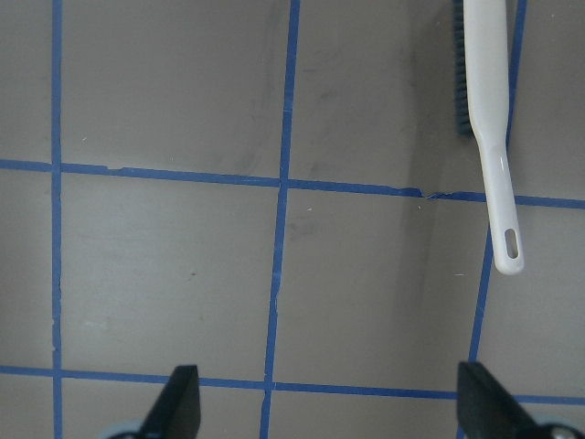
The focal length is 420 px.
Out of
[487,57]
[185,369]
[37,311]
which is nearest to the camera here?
[185,369]

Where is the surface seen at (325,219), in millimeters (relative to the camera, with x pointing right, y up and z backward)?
(31, -3, -471)

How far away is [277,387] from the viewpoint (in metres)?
0.500

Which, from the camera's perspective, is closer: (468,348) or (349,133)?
(349,133)

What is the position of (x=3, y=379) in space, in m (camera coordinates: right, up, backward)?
(-0.346, -0.191, -0.492)

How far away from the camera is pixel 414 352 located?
1.633ft

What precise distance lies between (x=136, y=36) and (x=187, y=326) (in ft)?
1.050

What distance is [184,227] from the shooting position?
0.469 meters

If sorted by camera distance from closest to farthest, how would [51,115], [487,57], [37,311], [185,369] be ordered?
[185,369] → [487,57] → [51,115] → [37,311]

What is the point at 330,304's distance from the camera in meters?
0.486

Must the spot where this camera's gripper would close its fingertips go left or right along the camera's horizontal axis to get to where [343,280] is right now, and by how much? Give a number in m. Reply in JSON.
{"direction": "right", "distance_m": 0.041}

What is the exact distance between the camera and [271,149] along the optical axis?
0.458 metres

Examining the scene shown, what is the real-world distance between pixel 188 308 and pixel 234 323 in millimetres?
55

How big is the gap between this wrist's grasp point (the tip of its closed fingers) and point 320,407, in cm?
38.6

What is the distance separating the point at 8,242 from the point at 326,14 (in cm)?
42.6

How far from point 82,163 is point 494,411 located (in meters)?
0.457

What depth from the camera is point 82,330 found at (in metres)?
0.485

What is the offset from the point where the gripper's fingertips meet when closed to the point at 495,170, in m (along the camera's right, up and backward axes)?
(0.178, 0.104, -0.243)

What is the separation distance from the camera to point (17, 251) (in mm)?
469

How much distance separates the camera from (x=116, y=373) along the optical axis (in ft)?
1.620

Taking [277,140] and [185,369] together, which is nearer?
[185,369]

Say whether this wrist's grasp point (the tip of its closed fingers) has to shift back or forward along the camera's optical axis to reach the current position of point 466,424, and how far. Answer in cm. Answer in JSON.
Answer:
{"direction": "back", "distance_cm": 2.2}

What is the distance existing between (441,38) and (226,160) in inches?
10.30

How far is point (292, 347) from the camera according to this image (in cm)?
49.3

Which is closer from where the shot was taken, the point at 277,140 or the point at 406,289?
the point at 277,140

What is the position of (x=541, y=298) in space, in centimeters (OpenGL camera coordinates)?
(28.4, -9.5, -49.1)

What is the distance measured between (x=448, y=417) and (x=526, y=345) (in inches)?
5.05
